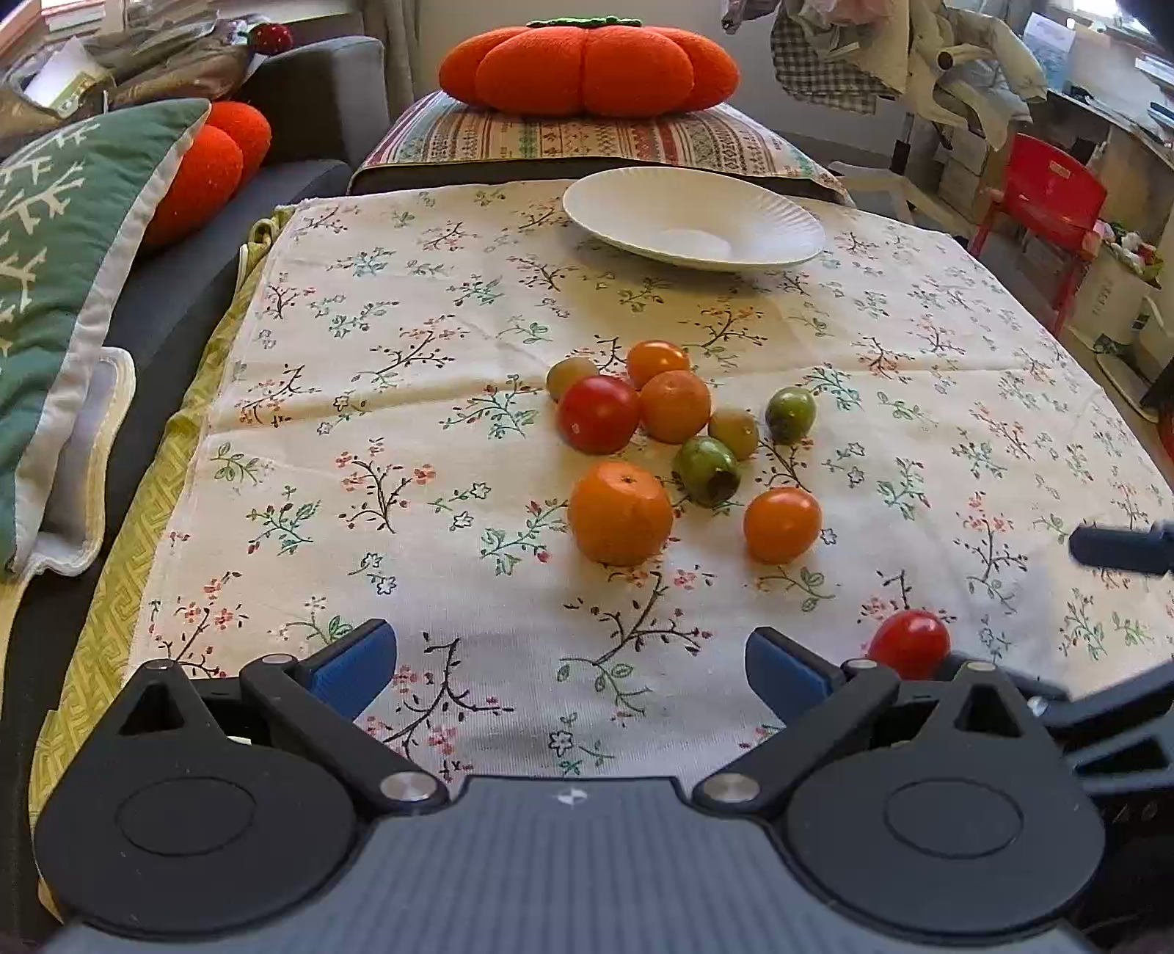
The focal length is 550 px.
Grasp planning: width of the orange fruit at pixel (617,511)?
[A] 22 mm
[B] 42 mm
[B]
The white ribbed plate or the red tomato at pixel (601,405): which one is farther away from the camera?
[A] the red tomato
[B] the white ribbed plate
[B]
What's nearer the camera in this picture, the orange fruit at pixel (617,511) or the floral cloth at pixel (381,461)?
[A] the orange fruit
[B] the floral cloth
[A]
